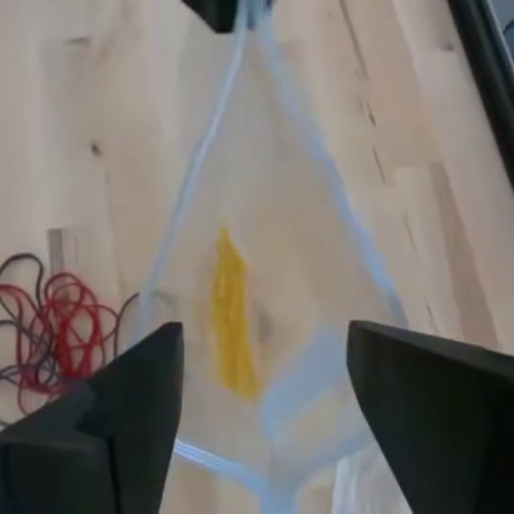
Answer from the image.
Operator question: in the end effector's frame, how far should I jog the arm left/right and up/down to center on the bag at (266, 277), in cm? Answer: It's 2.0cm to the right and 7.0cm down.
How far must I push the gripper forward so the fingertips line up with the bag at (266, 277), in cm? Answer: Around 20.4cm to go.
